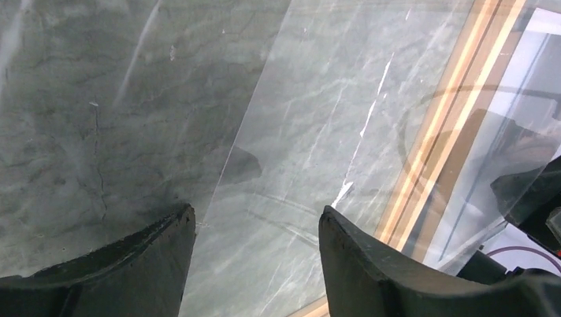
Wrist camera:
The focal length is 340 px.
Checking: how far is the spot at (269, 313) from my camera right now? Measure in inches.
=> Seen from the camera, the spot at (269, 313) lies at a depth of 9.6in.
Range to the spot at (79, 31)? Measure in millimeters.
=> From the viewpoint of this photo, the spot at (79, 31) is 93mm away.
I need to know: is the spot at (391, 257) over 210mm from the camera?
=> no
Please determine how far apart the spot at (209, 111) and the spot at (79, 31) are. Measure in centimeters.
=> Measured in 3D, the distance from the spot at (209, 111) to the spot at (79, 31) is 5.1cm.
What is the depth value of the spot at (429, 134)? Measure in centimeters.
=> The spot at (429, 134) is at a depth of 25.2cm.
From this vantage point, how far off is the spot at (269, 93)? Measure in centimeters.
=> The camera is separated from the spot at (269, 93) by 14.7cm.
